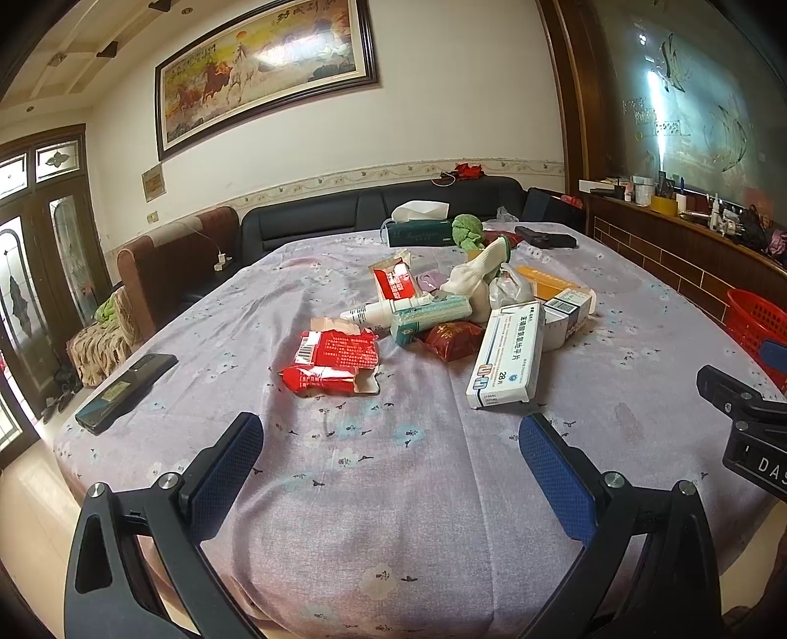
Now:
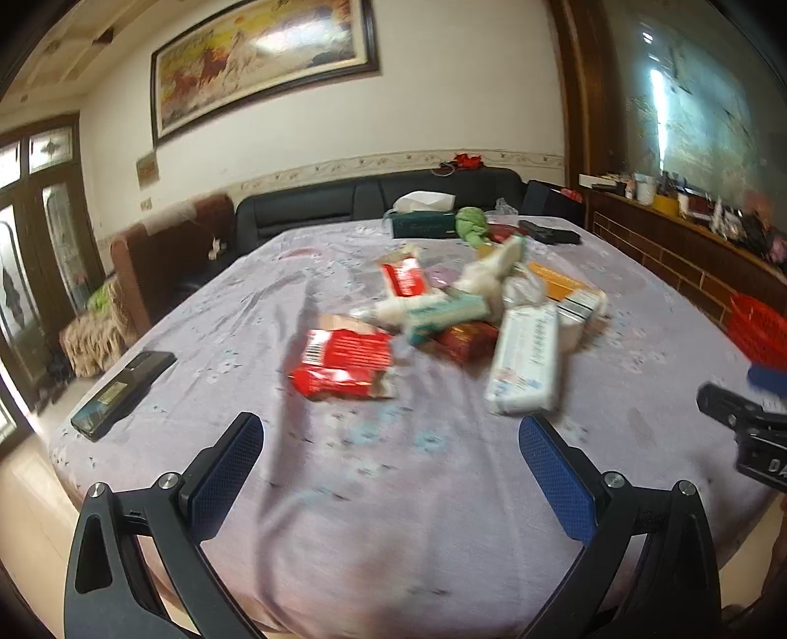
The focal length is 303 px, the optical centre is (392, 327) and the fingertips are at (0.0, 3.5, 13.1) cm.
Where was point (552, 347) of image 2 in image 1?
[534, 342]
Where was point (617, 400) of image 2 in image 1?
[605, 396]
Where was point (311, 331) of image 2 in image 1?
[304, 333]
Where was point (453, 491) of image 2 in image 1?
[428, 481]
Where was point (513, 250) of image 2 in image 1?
[498, 251]
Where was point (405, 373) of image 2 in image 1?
[391, 371]
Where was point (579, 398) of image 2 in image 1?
[563, 393]
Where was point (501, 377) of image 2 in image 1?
[483, 373]
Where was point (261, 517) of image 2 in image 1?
[243, 500]
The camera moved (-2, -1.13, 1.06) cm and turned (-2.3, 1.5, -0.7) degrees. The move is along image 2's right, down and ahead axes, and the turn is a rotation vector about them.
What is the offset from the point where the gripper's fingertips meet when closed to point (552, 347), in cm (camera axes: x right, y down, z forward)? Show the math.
Match in image 1: (534, 342)
Lens distortion: too large to triangulate
Depth by eye ≈ 21.4 cm
Right of the camera ≈ 12.6 cm
Down from the camera ≈ 1.6 cm
Offset = (right, down, depth) - fingertips = (12.6, 1.6, 21.4) - (0.0, 3.5, 13.1) = (12.6, -1.9, 8.3) cm
Would the fingertips close on that exact spot? no
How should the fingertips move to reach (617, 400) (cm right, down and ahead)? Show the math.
Match in image 1: (605, 396)
Lens distortion: too large to triangulate
Depth by eye ≈ 20.2 cm
Right of the camera ≈ 19.5 cm
Down from the camera ≈ 6.3 cm
Offset = (right, down, depth) - fingertips = (19.5, 6.3, 20.2) - (0.0, 3.5, 13.1) = (19.5, 2.8, 7.1) cm
Would the fingertips close on that exact spot? no
